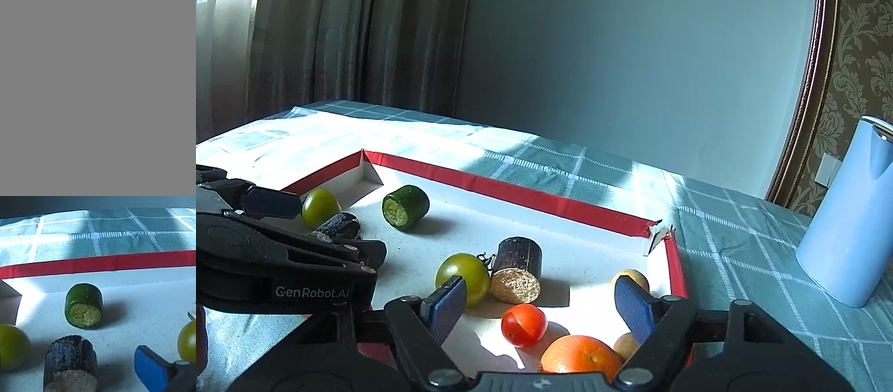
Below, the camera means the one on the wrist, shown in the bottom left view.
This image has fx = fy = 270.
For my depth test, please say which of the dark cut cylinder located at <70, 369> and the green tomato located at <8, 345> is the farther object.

green tomato

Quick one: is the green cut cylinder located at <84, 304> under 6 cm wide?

yes

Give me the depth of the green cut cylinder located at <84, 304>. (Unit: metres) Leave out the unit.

0.213

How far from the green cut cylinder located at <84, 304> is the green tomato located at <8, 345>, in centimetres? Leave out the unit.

7.0

